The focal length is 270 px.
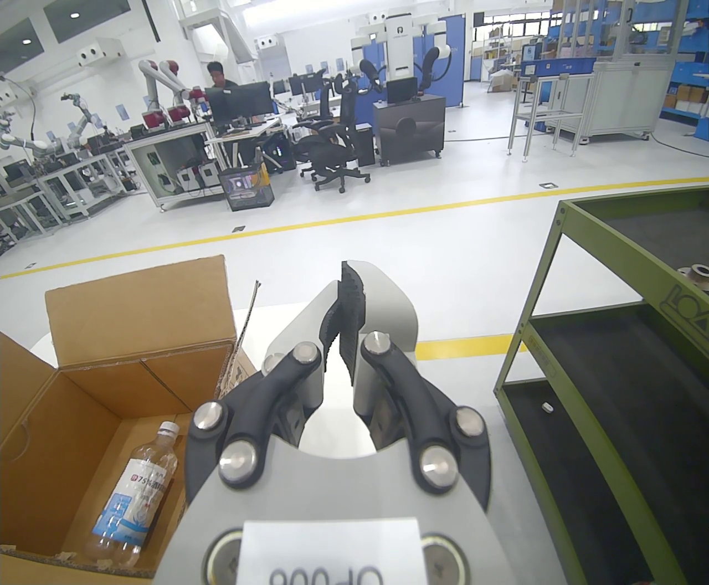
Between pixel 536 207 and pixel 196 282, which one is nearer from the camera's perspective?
pixel 196 282

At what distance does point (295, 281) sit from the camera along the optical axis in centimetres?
176.8

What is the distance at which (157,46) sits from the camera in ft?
14.14

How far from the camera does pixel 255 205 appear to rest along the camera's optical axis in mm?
2918

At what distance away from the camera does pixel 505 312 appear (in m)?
1.26

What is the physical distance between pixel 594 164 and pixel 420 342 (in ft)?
9.18

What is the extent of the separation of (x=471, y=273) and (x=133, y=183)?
5.33m

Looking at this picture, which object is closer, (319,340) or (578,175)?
(319,340)

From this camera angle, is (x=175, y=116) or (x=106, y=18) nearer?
(x=175, y=116)

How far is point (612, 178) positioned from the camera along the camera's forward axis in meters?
2.13

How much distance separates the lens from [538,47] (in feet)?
14.57

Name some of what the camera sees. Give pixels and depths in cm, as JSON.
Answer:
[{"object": "green cart", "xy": [609, 354], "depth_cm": 56.9}]

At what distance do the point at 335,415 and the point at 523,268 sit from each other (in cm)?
150.9

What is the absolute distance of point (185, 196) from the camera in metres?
3.28

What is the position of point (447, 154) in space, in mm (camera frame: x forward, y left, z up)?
(3197, -1291, 1567)

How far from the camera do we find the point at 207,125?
281.0cm

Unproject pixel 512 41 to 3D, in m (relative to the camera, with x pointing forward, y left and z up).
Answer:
(5.014, -3.550, 4.994)

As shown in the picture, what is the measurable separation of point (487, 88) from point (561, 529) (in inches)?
293.02
